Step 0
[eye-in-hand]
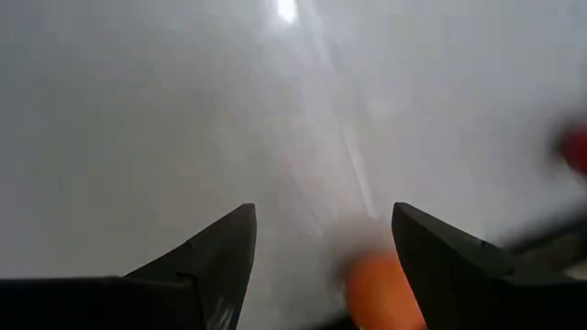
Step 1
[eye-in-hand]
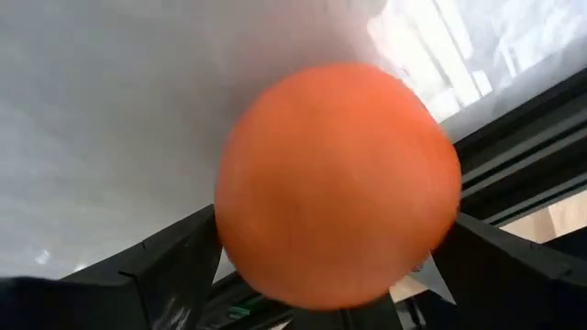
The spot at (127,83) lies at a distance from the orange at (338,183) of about 8.9 cm.
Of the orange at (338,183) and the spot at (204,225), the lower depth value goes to the orange at (338,183).
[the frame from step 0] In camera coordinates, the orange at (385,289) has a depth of 25.7 cm.
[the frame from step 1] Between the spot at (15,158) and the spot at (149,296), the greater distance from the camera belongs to the spot at (15,158).
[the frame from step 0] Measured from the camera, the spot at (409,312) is 24.7 cm away.
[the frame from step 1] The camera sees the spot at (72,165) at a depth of 12.9 cm.
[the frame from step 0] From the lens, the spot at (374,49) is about 23.1 cm away.
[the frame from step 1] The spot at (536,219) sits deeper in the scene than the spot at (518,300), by 16.3 cm.
